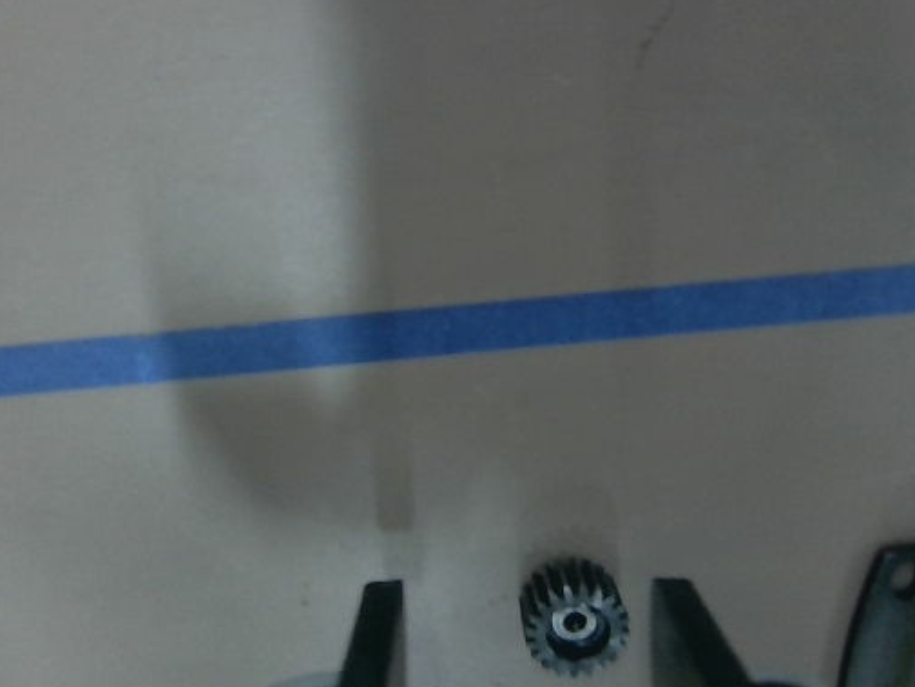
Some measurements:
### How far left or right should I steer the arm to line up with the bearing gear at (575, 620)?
right 11 mm

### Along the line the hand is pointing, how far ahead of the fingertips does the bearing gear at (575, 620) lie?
about 14 mm

